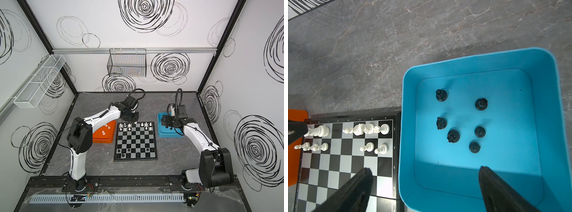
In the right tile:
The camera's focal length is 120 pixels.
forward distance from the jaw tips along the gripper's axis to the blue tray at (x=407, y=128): 3.6 inches.
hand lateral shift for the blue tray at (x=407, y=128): 1.0 inches left.
